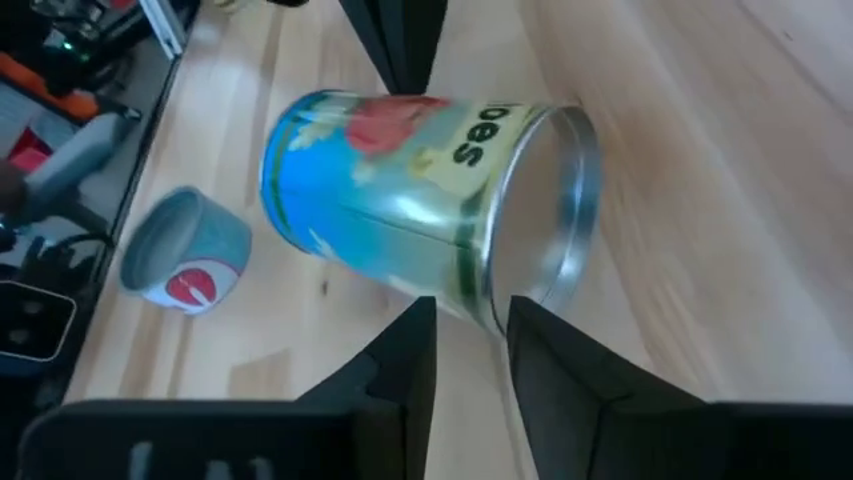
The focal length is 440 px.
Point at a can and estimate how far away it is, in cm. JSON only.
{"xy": [433, 191], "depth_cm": 10.9}
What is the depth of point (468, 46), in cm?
23.5
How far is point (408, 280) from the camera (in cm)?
12.2
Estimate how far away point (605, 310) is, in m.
0.14
